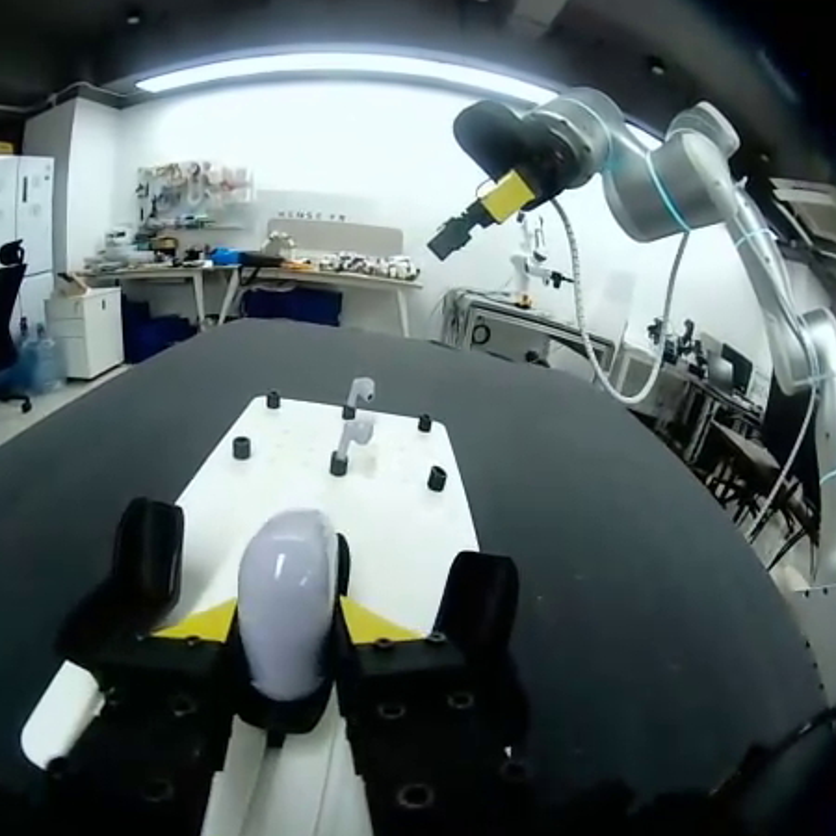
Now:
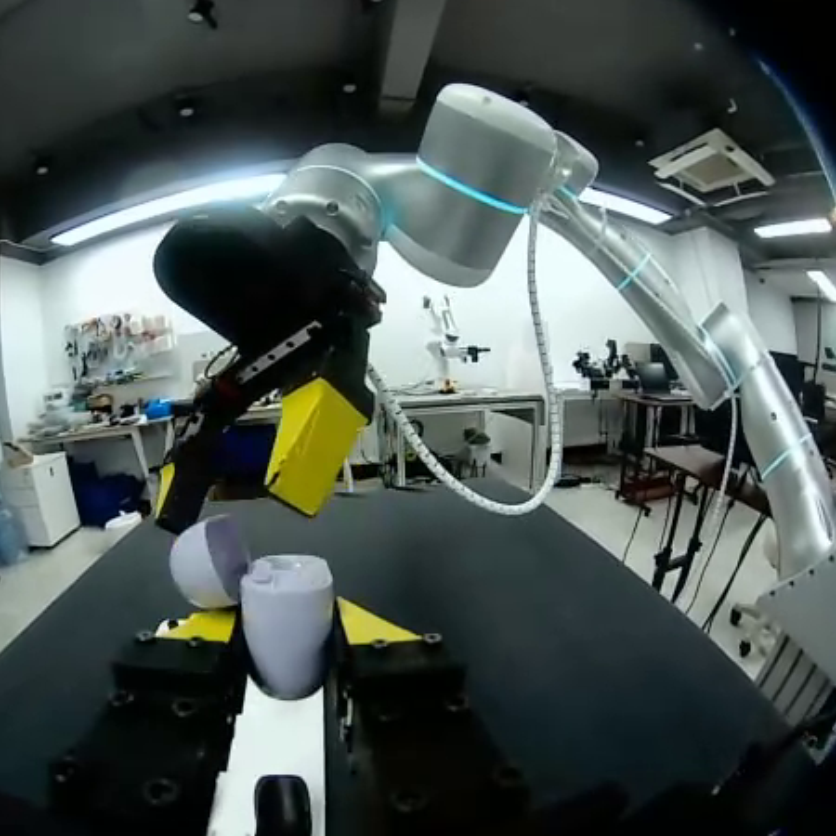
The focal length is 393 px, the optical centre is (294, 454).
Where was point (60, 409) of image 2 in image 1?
[121, 246]
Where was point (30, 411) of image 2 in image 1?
[89, 247]
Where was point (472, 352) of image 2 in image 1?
[556, 277]
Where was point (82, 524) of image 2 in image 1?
[125, 361]
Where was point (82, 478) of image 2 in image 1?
[134, 316]
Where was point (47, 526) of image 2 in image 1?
[89, 359]
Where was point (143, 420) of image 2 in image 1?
[209, 265]
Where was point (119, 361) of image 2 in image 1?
[192, 207]
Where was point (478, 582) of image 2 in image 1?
[588, 447]
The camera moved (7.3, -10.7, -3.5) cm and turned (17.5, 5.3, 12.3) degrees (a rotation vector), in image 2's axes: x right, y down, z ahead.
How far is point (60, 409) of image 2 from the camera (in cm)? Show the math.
Same point in image 1: (121, 246)
Lens distortion: too large to triangulate
Depth by eye: about 300.0 cm
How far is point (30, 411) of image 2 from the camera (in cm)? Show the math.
Same point in image 1: (89, 247)
Lens distortion: too large to triangulate
Depth by eye: about 307.2 cm
